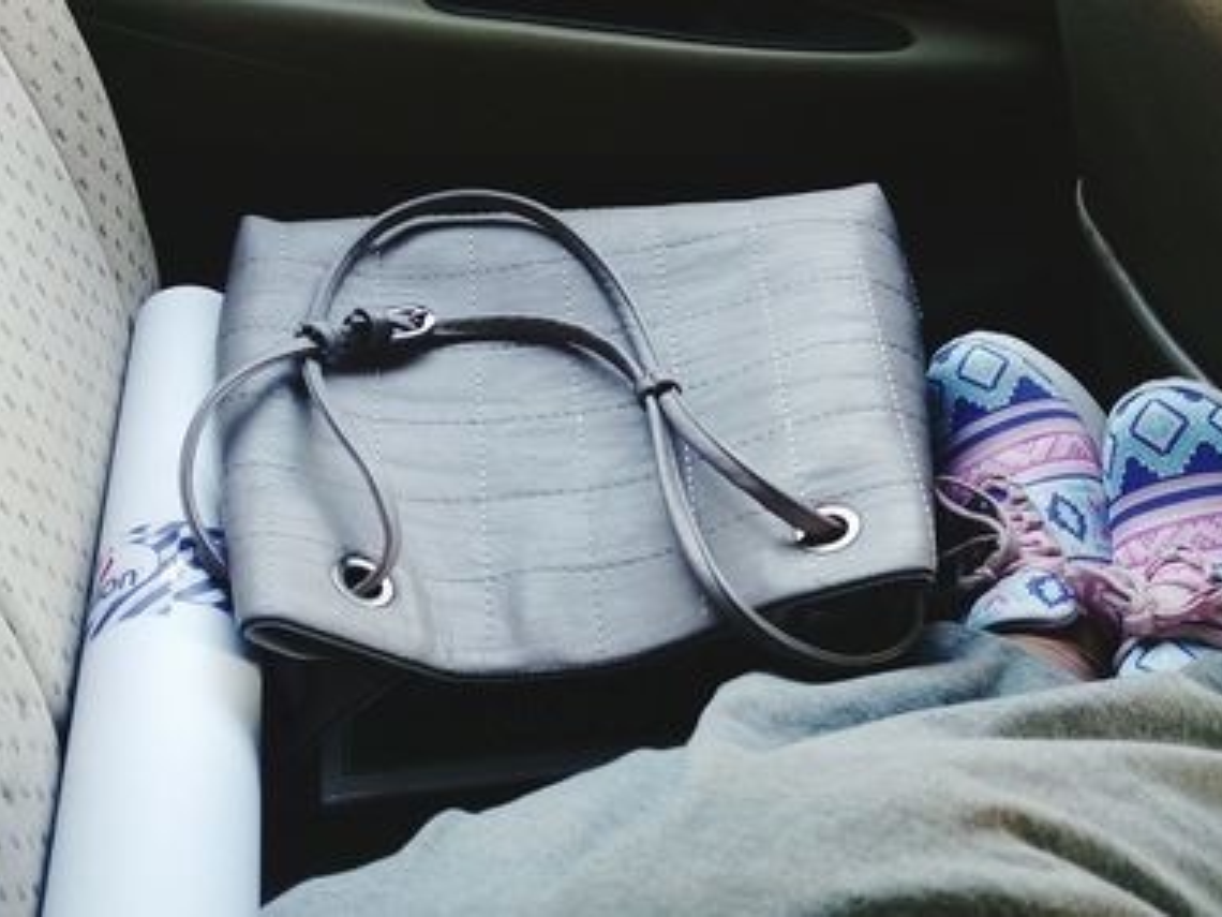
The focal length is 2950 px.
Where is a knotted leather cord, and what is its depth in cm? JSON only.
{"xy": [528, 333], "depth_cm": 135.9}
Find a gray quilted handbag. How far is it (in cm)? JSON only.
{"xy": [570, 432], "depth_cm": 131.4}
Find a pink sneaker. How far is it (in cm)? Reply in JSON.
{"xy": [1017, 481], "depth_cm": 144.9}
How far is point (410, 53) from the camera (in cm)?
156.5
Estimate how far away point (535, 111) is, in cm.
159.6
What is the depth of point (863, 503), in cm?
124.4
